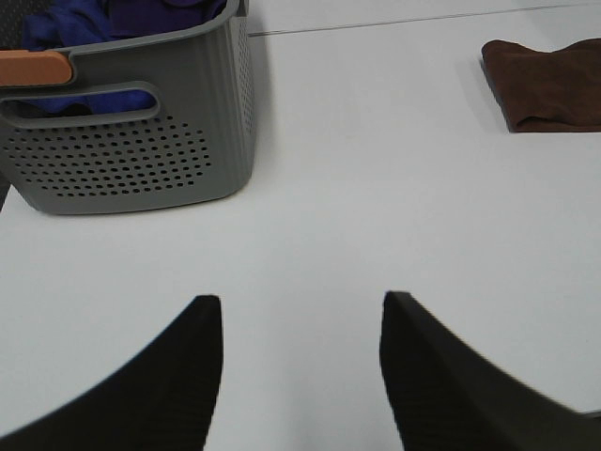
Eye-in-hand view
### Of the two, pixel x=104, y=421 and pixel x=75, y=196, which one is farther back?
pixel x=75, y=196

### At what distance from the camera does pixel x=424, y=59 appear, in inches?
25.0 in

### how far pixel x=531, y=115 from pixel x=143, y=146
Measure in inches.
16.9 in

